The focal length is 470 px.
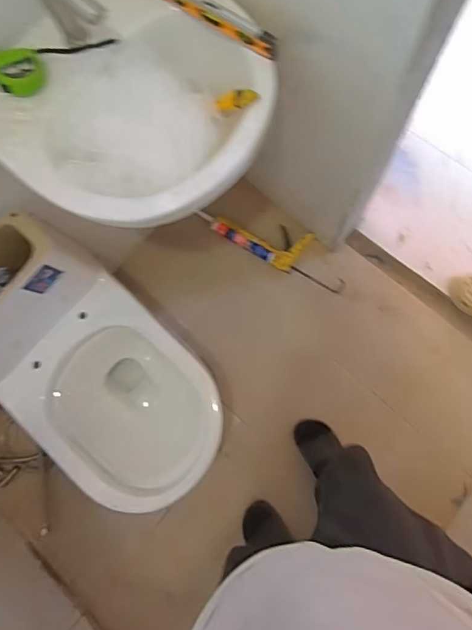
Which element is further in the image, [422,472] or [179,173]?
[422,472]

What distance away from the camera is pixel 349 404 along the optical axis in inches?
53.15

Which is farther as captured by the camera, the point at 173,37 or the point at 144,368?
the point at 144,368

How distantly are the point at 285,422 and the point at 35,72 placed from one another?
1.052 m

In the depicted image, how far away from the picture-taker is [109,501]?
103.1cm

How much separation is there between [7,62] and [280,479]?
3.770ft

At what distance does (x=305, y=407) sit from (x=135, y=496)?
52.1 cm

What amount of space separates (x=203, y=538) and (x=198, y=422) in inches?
17.26

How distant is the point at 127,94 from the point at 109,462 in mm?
731

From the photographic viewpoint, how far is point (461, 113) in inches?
55.18

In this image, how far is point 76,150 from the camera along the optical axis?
2.108ft

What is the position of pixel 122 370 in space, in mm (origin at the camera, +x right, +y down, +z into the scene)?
(-290, 134, 1287)

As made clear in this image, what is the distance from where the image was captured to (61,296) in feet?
3.737

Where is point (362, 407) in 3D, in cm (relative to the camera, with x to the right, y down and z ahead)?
(35.9, 25.1, 135.0)

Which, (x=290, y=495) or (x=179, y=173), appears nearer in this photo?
(x=179, y=173)

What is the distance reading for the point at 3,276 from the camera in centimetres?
88.9

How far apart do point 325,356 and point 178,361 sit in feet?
1.607

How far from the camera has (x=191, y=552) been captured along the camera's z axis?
1319 millimetres

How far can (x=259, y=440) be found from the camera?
1361 millimetres

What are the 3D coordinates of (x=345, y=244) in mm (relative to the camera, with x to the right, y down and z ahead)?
(336, -218, 1391)

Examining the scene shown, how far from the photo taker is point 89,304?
1070 mm
